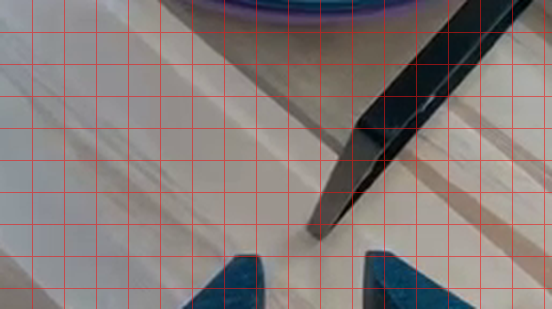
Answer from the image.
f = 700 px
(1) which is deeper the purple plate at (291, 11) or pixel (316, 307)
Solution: pixel (316, 307)
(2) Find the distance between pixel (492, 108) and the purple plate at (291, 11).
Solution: 22.3 centimeters
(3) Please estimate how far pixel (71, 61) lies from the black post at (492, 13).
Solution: 25.3 centimeters
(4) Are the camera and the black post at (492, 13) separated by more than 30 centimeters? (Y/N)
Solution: N
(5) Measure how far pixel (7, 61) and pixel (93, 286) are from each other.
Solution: 13.7 centimeters
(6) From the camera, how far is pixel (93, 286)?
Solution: 35.7 centimeters
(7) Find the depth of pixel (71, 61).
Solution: 39.0 centimeters
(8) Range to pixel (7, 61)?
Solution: 38.7 centimeters
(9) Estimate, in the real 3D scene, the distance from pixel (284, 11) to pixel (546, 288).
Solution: 24.4 centimeters
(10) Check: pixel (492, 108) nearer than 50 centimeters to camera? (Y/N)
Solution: Y
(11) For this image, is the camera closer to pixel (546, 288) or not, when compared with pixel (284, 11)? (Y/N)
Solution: N
